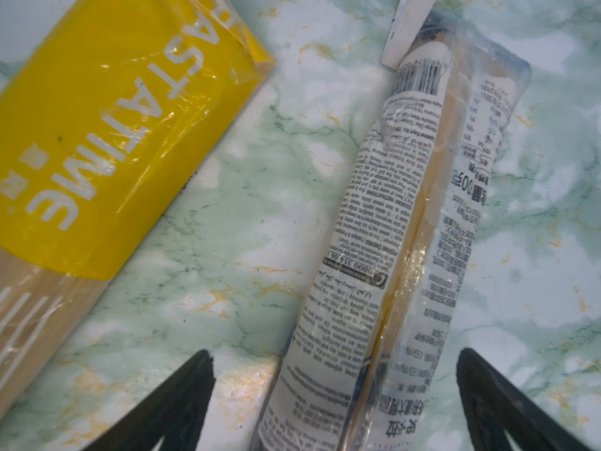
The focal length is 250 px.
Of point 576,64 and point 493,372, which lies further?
point 576,64

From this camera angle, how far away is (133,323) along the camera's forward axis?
5.91 inches

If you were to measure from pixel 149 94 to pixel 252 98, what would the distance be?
0.05m

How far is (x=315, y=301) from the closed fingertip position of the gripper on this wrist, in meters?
0.03

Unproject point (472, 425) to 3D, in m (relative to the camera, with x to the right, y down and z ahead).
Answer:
(0.054, 0.059, 0.076)

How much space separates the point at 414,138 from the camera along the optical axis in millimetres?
120

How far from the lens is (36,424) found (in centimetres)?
14.8

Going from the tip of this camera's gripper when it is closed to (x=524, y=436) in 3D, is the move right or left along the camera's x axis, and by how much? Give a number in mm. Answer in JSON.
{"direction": "right", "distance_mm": 39}

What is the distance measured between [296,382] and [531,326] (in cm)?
15.2

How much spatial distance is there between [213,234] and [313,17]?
0.14 metres

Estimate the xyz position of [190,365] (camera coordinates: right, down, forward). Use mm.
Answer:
(-37, 45, 93)

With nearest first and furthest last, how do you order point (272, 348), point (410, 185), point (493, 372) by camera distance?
1. point (493, 372)
2. point (410, 185)
3. point (272, 348)

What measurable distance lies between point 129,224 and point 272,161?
3.06 inches

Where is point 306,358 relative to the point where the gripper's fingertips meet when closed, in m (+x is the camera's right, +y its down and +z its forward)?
(-0.007, 0.010, 0.026)

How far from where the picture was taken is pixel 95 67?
0.406 feet

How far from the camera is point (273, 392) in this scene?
130 millimetres

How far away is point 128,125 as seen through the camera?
0.409 feet

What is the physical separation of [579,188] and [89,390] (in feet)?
1.04

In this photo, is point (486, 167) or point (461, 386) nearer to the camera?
point (461, 386)

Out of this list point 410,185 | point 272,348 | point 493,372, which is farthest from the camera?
point 272,348

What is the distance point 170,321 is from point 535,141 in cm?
25.3

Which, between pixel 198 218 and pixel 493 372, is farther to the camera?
pixel 198 218

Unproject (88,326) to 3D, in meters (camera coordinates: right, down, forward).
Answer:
(-0.110, 0.049, 0.150)

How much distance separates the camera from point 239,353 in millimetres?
149

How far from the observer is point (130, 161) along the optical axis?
0.13m

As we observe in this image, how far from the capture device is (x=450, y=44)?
4.96 inches

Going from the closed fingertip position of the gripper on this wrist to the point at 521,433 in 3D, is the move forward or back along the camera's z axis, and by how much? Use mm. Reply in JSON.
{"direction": "back", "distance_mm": 42}
